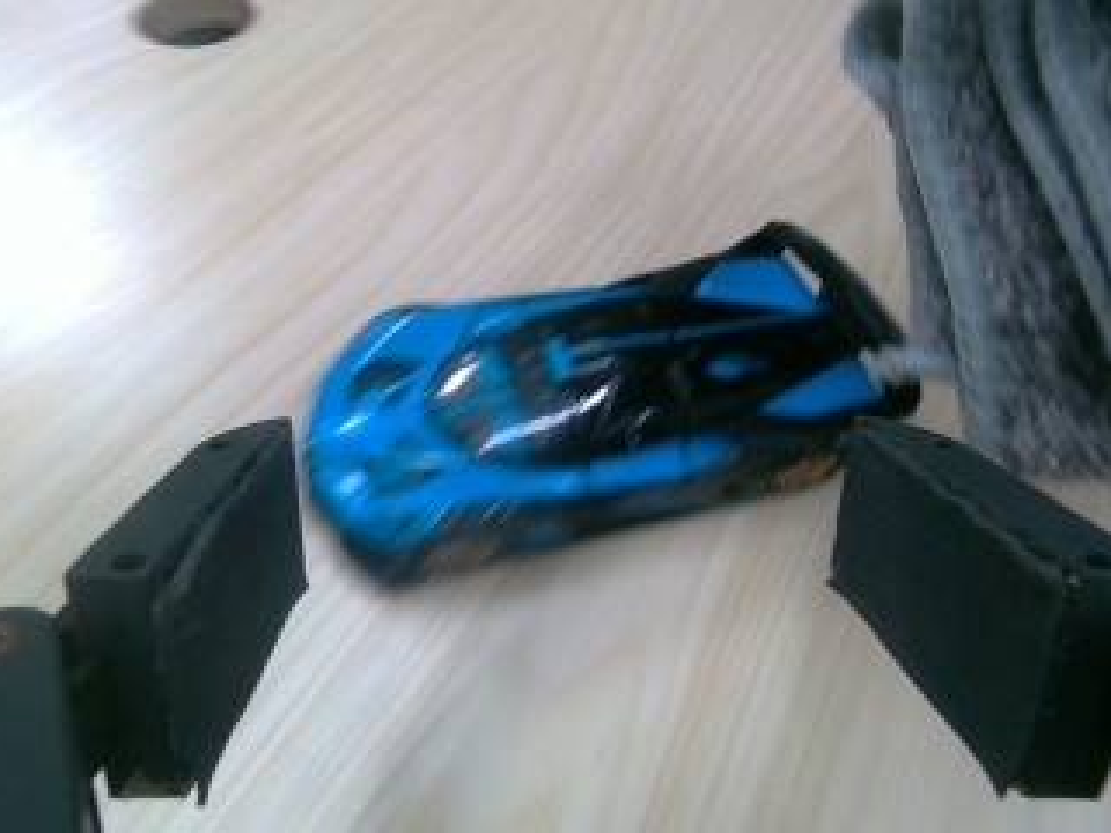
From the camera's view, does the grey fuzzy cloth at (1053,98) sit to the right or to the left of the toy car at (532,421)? Right.
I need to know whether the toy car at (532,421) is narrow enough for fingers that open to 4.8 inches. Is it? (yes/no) Yes.
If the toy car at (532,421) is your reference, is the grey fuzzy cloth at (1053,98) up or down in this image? Up.
